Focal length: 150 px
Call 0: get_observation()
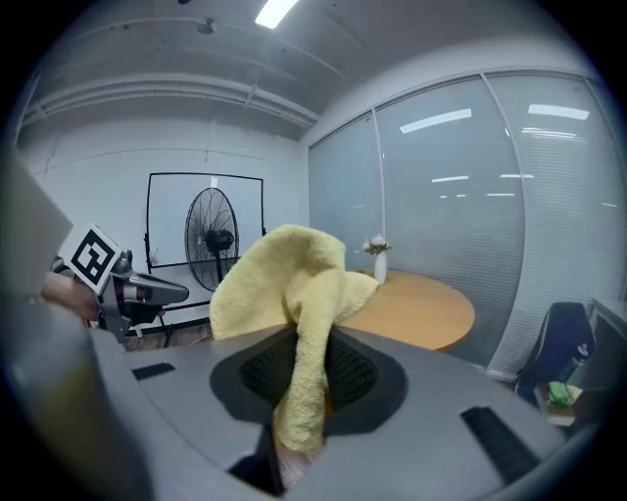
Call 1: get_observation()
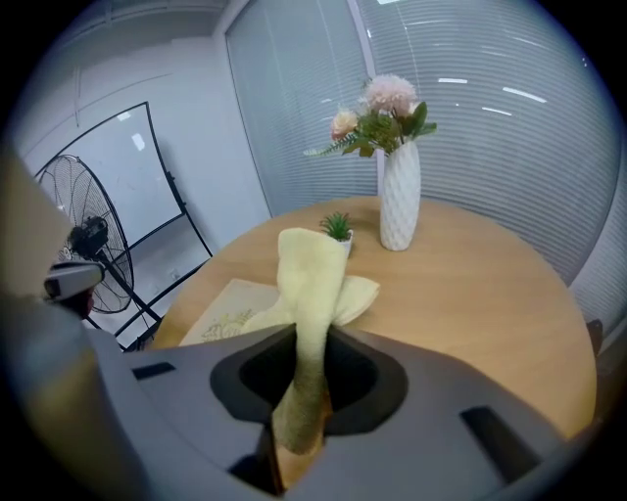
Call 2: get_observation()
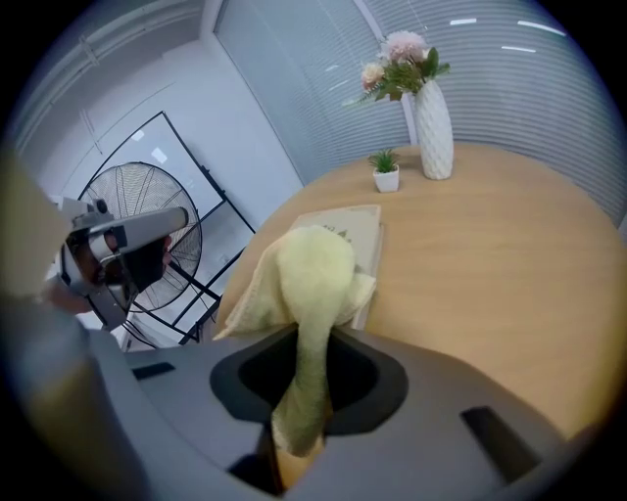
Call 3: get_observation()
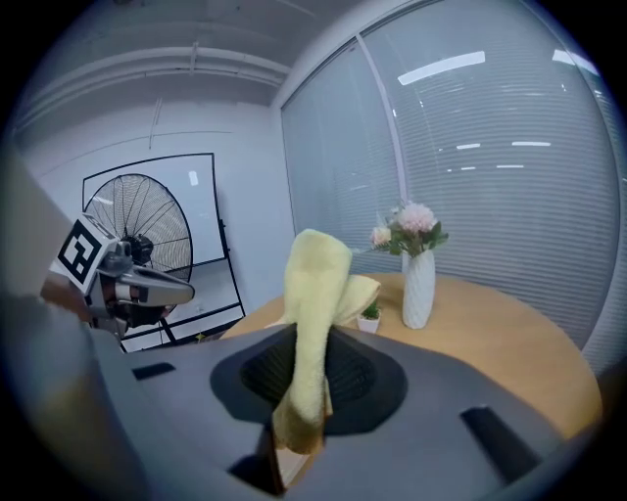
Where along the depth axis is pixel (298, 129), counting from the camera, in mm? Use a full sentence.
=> Pixel (298, 129) has a depth from the camera of 1148 millimeters.
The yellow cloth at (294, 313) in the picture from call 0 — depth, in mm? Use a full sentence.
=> Looking through the camera, the yellow cloth at (294, 313) in the picture from call 0 is about 109 millimeters away.
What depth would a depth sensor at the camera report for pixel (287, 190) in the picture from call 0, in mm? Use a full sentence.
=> The depth of pixel (287, 190) in the picture from call 0 is 2068 millimeters.
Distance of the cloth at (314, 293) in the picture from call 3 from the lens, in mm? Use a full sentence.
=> The camera is separated from the cloth at (314, 293) in the picture from call 3 by 107 millimeters.
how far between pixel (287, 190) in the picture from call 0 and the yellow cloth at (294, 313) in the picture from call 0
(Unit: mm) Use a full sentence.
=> The Euclidean distance from pixel (287, 190) in the picture from call 0 to the yellow cloth at (294, 313) in the picture from call 0 measures 2211 millimeters.
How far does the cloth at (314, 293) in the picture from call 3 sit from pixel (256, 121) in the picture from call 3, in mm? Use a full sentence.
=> Measured in 3D, the distance from pixel (256, 121) in the picture from call 3 to the cloth at (314, 293) in the picture from call 3 is 2123 millimeters.
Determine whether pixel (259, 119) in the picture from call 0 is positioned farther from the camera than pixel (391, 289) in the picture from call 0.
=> yes
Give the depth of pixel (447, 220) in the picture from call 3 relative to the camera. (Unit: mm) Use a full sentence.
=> Relative to the camera, pixel (447, 220) in the picture from call 3 sits at a depth of 513 millimeters.
